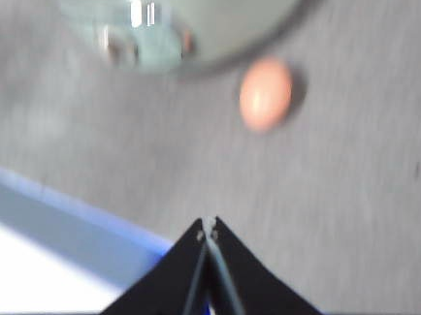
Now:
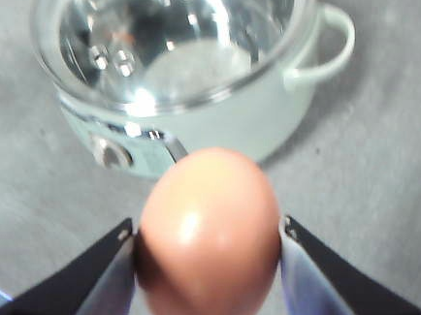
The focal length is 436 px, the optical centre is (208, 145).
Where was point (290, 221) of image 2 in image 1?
on the gripper
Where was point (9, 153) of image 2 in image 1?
[38, 79]
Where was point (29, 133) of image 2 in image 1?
[52, 57]
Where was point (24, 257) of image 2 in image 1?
[67, 165]
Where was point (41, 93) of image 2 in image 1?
[56, 18]
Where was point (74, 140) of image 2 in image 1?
[92, 54]
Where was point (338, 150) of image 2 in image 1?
[353, 4]
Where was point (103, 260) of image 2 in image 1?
on the gripper
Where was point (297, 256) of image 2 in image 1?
on the gripper
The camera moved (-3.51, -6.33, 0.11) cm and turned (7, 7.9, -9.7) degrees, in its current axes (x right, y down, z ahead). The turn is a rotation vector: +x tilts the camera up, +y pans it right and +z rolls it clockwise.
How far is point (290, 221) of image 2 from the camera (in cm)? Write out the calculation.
In image 1: it moves with the camera, so can't triangulate
Estimated depth ≈ 12.6 cm
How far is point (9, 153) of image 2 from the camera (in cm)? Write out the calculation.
In image 1: (38, 79)
Lens distortion: small
Corrected for the turn = (38, 79) rotated by (-7, -7.9, 9.7) degrees = (-22, 96)
Disparity in y = 96 − 153 = -57 px
Pixels from centre = 96 − 145 = -49 px
Depth = (focal length × move down − pixels from centre × move ahead) / disparity = (436 × (-6.33) − (-49) × 0.11) / (-57) = (-2759.88 − (-5.39)) / (-57) = -2754.49 / (-57) = 48.3 cm
